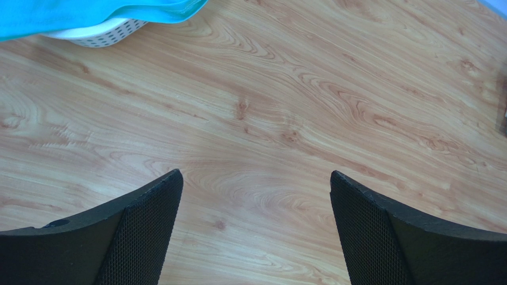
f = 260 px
In which direction and by how much should the end effector translate sideways to align with the mint-green cloth at (30, 17)? Something like 195 mm left.
How far laterally do the gripper fingers have to travel to be aligned with the basket at (99, 36)? Should be 172 mm left.
From this vantage point, how far off is the mint-green cloth at (30, 17)? It's 219 mm away.
Along the gripper's axis, how far is the basket at (99, 36) ahead of the jaws? About 185 mm, forward only.
